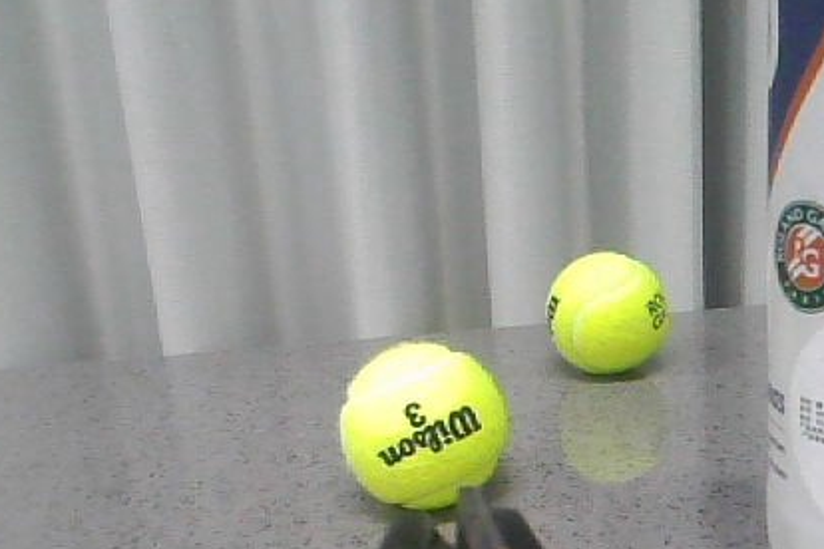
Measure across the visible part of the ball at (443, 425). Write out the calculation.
Real size ≈ 6.6 cm
Endpoints: (341, 425), (508, 425)
Size in the image = 508 - 341 = 167 px
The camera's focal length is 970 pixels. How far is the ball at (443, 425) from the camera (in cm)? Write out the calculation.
Depth = focal length * real size / size in the image = 970 * 6.6 / 167 = 38.3 cm
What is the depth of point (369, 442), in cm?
37.5
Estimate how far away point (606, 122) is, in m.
0.659
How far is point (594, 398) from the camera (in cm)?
51.2
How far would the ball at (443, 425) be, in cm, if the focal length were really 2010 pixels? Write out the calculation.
Depth = focal length * real size / size in the image = 2010 * 6.6 / 167 = 79.4 cm
